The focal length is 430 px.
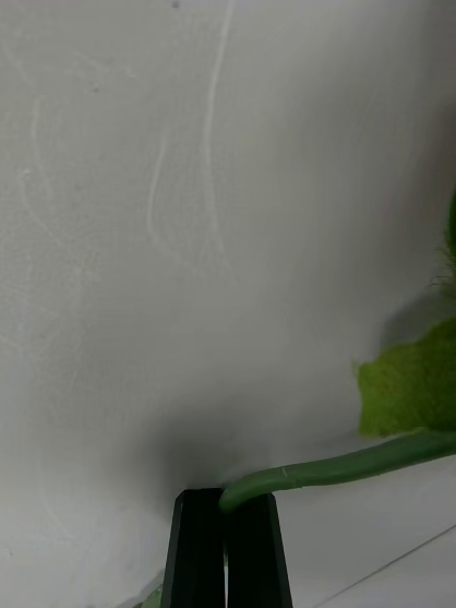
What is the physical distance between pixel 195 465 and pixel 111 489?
0.070 ft

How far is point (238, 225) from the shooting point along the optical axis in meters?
0.069

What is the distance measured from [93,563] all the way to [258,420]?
0.066 meters

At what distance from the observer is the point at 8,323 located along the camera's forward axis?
0.254 ft

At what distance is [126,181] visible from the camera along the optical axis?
0.065 metres

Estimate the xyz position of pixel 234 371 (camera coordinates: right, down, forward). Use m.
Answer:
(0.001, 0.013, 0.083)

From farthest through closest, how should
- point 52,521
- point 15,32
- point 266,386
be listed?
point 52,521 > point 266,386 > point 15,32

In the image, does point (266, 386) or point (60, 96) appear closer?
point (60, 96)

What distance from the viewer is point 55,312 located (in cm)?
7.6

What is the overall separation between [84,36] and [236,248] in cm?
3.7

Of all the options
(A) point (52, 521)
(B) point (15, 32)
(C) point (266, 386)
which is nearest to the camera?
(B) point (15, 32)

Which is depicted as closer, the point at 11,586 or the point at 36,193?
the point at 36,193

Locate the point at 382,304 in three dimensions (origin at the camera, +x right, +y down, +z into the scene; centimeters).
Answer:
(2.7, 0.0, 7.6)

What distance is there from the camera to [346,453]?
0.094 metres

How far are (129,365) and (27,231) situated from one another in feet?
0.100

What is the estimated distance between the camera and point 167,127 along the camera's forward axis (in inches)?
2.41

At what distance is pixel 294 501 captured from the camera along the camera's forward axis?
10.1cm

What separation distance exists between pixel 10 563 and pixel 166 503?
0.051 meters

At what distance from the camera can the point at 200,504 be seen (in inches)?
3.76

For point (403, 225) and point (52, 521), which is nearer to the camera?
point (403, 225)

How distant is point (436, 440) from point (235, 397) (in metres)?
0.039

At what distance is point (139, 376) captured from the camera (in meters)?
0.083

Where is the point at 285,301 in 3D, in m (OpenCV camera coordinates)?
(0.010, 0.000, 0.075)
